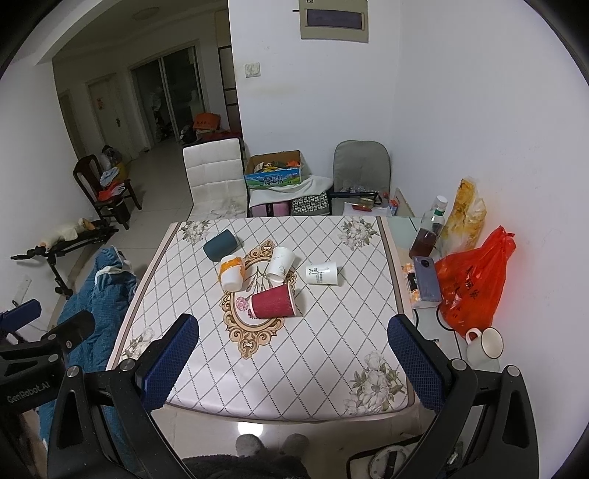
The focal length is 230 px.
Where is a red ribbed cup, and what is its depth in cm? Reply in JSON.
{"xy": [273, 301], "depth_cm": 55.0}
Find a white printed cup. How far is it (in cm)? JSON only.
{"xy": [322, 273], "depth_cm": 61.9}
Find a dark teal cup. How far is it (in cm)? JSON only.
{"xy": [220, 244], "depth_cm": 72.1}
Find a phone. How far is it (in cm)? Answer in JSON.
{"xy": [427, 278], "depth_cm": 57.3}
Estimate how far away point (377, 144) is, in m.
1.307
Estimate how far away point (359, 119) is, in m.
1.210
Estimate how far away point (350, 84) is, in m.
1.043
